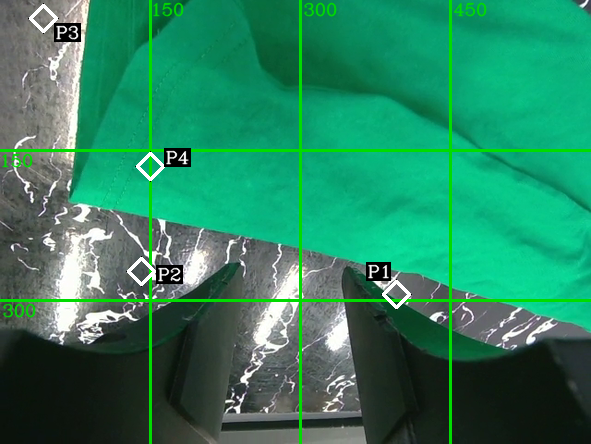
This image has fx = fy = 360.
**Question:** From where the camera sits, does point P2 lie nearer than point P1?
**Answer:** Yes

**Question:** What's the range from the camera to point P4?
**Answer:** 7 inches

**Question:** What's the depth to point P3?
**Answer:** 6 inches

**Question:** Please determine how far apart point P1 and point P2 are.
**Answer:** 8 inches

